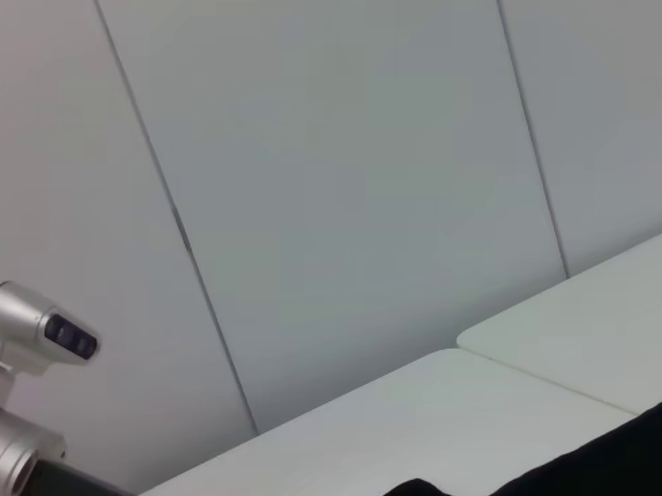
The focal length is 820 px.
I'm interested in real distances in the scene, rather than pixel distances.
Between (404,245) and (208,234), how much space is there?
0.688ft

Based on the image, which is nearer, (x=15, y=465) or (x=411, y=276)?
(x=15, y=465)

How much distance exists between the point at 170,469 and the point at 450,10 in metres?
0.548

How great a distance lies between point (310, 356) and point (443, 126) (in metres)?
0.282

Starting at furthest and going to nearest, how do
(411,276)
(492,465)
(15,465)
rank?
(411,276) > (492,465) > (15,465)

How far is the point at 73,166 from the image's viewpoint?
2.495ft

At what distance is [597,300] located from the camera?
83.5cm

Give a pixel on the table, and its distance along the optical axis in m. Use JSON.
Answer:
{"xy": [609, 337], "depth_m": 0.746}

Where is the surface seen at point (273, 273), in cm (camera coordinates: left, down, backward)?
(5.8, 2.6, -83.7)

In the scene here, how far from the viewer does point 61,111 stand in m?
0.748

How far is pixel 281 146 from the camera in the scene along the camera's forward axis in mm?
815

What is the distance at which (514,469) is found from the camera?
58.9cm

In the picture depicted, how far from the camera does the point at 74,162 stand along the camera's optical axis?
2.494 ft

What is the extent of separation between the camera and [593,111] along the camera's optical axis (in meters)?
0.922

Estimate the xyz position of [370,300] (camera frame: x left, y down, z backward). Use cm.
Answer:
(-4.3, 5.7, -87.6)

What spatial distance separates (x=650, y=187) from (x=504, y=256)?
0.686ft

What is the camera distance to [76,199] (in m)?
0.766

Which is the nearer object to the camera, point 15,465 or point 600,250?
point 15,465
